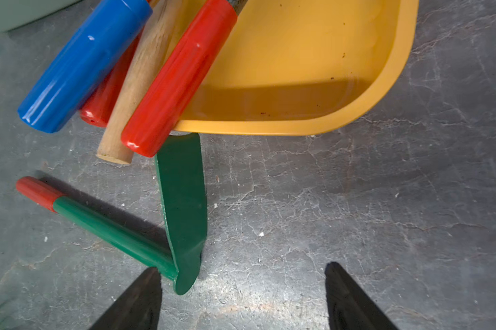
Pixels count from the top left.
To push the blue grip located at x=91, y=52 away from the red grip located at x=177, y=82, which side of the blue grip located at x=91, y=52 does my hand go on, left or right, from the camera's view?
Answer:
right
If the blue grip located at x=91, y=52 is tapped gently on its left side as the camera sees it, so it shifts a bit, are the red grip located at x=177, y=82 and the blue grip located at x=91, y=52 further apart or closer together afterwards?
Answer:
closer together
